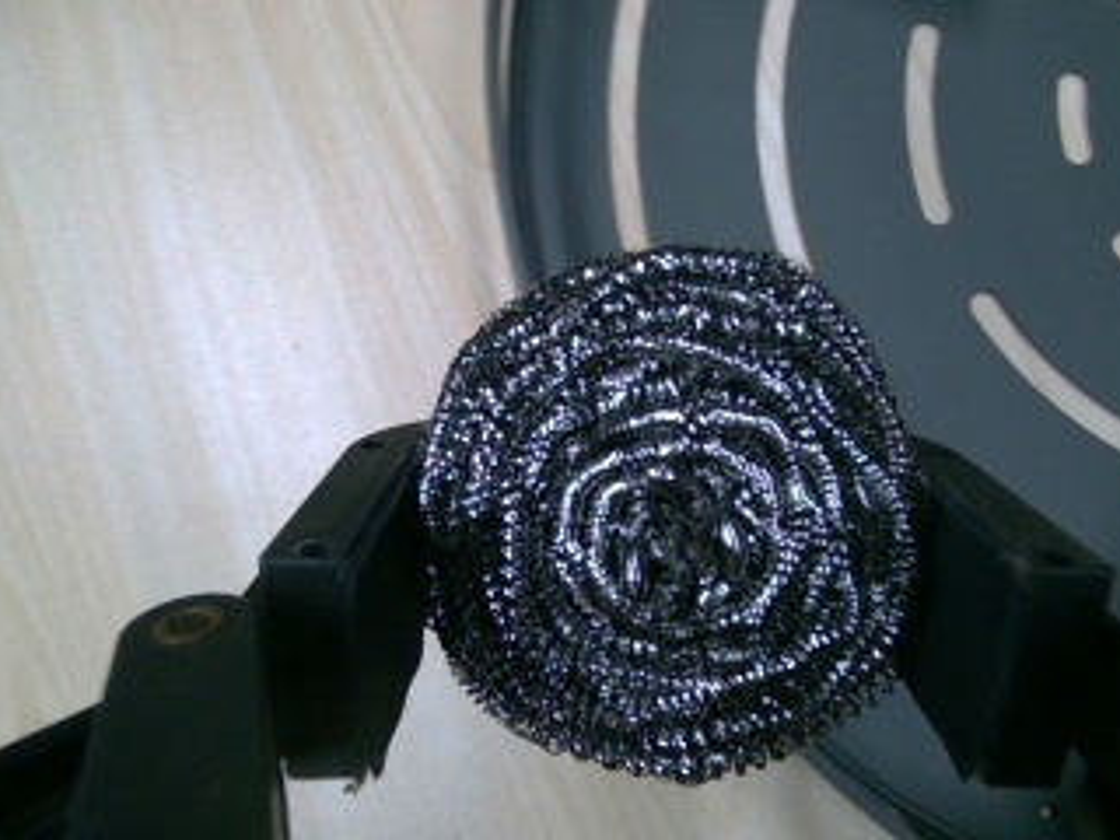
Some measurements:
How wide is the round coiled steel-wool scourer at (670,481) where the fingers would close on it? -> 4.7cm
